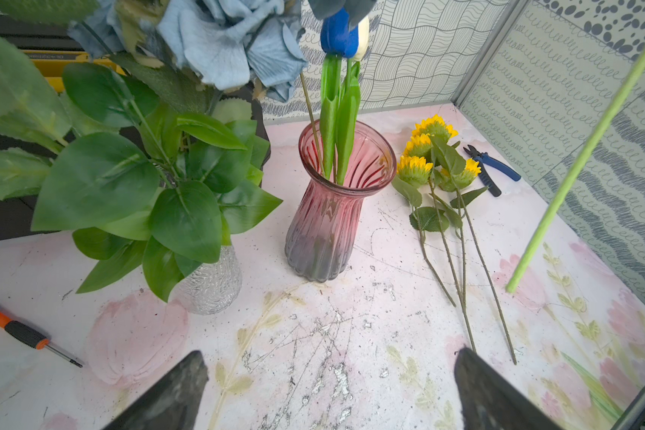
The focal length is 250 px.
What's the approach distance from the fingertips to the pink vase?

0.21 metres

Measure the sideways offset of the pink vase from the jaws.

0.01 metres to the left

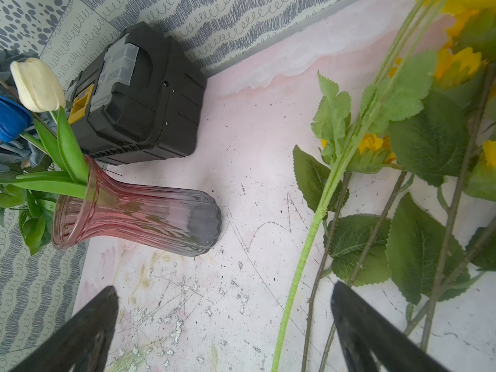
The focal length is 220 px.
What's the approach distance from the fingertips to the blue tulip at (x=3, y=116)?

0.13 metres

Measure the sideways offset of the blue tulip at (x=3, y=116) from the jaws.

0.20 metres to the left

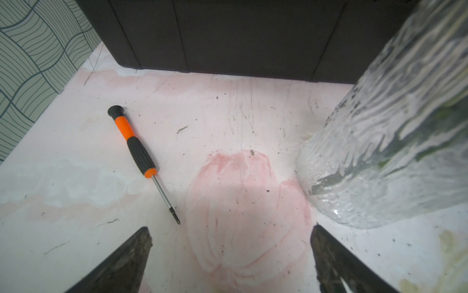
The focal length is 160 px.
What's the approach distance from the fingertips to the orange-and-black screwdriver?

0.07 metres

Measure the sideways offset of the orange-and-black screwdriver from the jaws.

0.08 metres to the left

